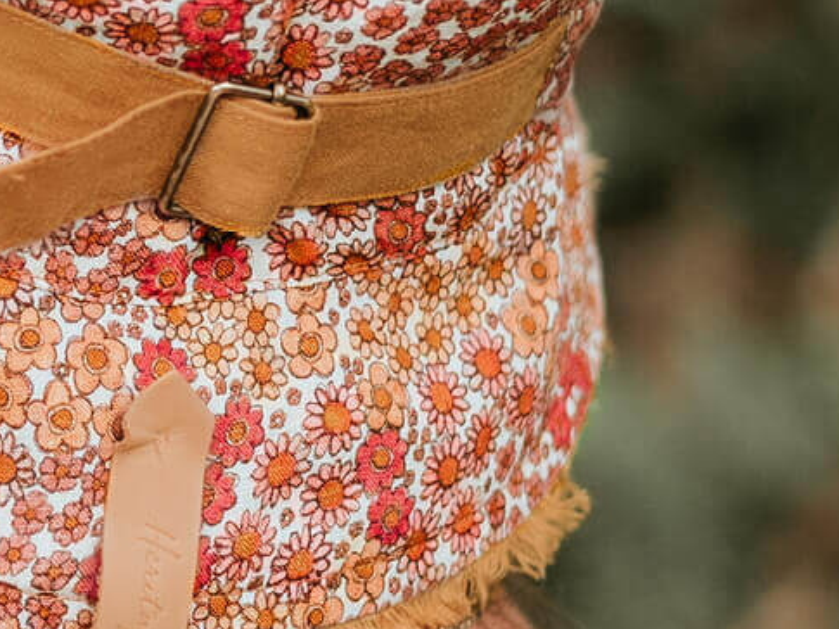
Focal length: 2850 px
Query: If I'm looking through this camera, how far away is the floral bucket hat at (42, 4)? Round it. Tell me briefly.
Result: The depth is 20 inches.
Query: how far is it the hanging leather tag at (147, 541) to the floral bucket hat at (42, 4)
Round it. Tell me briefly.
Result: Estimated: 4 inches.
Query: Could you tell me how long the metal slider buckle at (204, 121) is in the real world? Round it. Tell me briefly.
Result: I'd say 1 inch.
